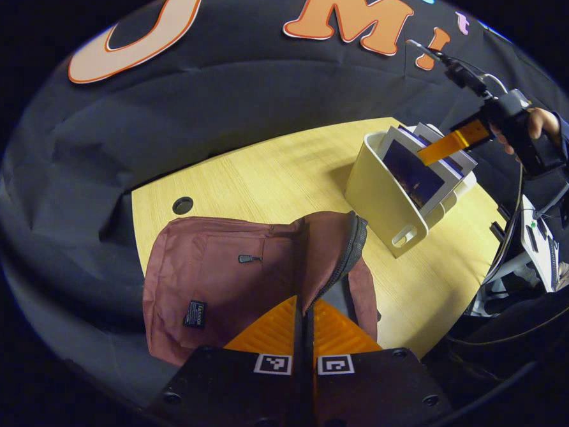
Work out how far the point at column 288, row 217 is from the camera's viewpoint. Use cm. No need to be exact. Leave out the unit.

46

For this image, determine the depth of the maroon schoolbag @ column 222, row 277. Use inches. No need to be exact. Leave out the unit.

12

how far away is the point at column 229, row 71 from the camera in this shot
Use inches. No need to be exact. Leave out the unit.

12

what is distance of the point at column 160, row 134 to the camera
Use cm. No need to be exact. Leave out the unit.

37

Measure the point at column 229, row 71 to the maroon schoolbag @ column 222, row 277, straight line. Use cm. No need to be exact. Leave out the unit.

44

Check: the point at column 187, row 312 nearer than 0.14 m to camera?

No.

